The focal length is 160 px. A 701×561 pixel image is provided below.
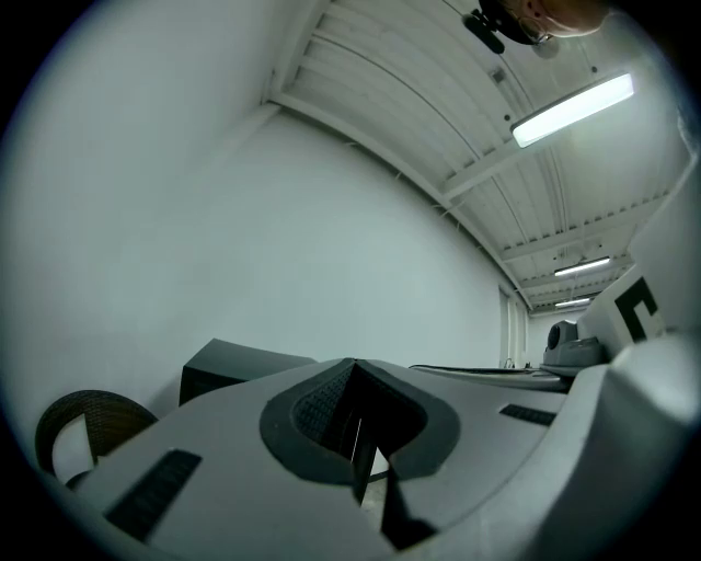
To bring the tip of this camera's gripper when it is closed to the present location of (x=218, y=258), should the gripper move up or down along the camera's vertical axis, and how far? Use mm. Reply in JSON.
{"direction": "up", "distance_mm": 163}

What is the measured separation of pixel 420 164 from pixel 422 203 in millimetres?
429

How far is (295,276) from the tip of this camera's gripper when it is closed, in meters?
0.856

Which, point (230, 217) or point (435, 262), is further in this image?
point (435, 262)

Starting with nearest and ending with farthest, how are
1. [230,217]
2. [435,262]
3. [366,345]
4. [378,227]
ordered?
[230,217]
[366,345]
[378,227]
[435,262]

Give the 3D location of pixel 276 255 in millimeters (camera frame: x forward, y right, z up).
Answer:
(863, -416, 132)

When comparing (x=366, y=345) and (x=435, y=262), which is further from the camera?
(x=435, y=262)

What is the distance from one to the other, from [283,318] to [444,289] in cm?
147.7

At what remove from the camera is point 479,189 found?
1565mm

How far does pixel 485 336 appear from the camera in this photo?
71.59 inches

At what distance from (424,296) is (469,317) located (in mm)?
850

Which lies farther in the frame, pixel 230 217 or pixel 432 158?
pixel 432 158

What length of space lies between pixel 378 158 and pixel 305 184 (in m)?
0.946

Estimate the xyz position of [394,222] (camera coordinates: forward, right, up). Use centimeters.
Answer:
(139.4, 38.0, 50.3)

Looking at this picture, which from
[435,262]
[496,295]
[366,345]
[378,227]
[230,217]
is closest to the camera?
[230,217]

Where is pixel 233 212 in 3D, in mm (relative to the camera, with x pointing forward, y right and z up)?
(766, -654, 376)

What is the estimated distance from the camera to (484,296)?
200.4 cm

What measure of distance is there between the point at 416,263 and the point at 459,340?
0.957m

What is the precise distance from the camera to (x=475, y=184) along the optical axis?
141.0 centimetres

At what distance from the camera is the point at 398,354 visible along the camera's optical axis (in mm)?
1127

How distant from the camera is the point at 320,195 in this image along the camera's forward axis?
1.075 meters

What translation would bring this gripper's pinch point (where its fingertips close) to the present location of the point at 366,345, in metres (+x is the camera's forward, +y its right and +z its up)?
(0.917, 0.087, -0.376)

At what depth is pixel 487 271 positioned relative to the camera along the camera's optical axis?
224.6cm

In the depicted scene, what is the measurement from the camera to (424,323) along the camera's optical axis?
131.3 cm

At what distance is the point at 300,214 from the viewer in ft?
3.209

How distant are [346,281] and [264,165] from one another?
0.955 m

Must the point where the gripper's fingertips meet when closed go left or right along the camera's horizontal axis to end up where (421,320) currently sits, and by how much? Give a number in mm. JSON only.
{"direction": "right", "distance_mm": 572}
